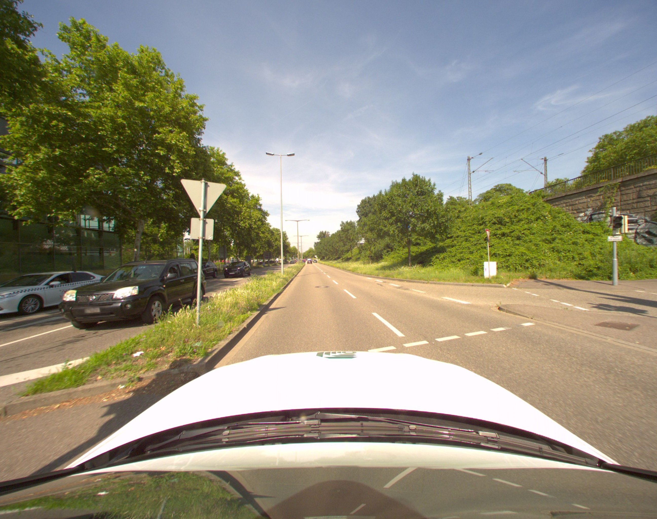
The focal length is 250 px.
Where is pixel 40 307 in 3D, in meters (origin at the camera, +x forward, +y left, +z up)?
(8.95, 10.64, -1.76)

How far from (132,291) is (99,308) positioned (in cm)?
70

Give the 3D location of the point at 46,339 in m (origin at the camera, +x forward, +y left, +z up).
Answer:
(5.15, 6.00, -1.69)

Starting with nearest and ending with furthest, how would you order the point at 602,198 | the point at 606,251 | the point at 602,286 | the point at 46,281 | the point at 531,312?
the point at 531,312
the point at 46,281
the point at 602,286
the point at 606,251
the point at 602,198

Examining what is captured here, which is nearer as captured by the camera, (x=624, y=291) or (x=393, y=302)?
(x=393, y=302)

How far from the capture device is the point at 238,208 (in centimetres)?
3316

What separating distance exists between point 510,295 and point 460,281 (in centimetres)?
431

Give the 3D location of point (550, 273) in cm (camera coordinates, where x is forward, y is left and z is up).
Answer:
(1410, -1245, -89)

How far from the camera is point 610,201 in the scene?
17.7 m

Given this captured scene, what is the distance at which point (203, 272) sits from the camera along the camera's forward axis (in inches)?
196

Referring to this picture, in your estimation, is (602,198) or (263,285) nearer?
(263,285)

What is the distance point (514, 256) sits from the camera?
16210mm

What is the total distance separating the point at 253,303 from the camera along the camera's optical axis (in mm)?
7119

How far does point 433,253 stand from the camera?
2294 centimetres

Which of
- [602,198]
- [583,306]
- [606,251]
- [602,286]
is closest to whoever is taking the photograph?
[583,306]

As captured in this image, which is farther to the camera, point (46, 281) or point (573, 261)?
point (573, 261)

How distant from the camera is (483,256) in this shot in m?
18.0

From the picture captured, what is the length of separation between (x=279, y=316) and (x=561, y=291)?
11291 millimetres

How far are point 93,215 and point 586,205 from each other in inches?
1664

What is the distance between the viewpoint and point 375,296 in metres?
9.47

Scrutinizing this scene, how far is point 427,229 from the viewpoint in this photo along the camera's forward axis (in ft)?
65.6

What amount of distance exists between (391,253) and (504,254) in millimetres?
18322

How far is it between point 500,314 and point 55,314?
13466mm
